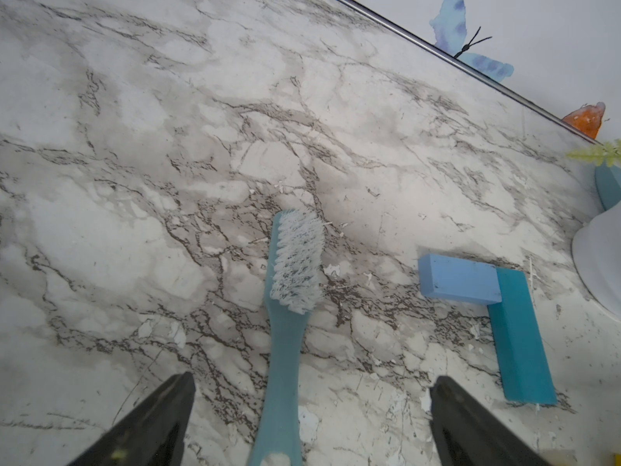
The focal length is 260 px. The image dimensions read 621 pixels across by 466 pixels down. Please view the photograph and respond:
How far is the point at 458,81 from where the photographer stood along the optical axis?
13.02 inches

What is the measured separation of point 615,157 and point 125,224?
1.122ft

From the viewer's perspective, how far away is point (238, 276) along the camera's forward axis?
174 millimetres

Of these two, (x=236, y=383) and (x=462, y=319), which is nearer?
(x=236, y=383)

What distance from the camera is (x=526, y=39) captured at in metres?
0.33

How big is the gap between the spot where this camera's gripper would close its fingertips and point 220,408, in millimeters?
81

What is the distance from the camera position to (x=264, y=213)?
0.643 feet

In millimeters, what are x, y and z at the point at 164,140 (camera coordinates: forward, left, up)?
(198, 111, 65)

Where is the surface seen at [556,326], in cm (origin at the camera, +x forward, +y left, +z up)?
(22.6, -21.2, -7.5)

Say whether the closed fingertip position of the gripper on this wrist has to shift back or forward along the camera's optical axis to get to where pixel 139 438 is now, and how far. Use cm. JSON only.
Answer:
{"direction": "back", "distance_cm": 2.9}

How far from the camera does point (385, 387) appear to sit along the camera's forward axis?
0.563ft

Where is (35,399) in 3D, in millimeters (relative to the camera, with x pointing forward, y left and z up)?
(127, 137, -77)

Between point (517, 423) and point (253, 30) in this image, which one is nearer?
point (517, 423)

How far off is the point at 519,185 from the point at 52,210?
40.5 centimetres

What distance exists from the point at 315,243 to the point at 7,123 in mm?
219

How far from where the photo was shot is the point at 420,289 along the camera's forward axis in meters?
0.21

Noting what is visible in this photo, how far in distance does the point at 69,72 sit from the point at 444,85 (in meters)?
0.37

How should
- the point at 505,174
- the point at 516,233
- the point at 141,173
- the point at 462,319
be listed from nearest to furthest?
1. the point at 141,173
2. the point at 462,319
3. the point at 516,233
4. the point at 505,174

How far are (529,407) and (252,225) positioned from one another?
23.8cm

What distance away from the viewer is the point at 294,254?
175 mm

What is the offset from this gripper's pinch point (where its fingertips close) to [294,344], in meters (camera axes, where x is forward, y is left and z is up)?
(0.067, 0.009, -0.013)

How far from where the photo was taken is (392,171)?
24.5 centimetres

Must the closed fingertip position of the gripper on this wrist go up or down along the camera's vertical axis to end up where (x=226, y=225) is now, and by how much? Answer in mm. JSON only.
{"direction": "up", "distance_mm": 56}

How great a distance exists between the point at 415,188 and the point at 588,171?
0.27 m

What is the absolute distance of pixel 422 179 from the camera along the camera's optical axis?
0.25 metres

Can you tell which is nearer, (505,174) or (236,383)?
(236,383)

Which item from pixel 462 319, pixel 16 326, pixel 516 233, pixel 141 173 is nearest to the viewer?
pixel 16 326
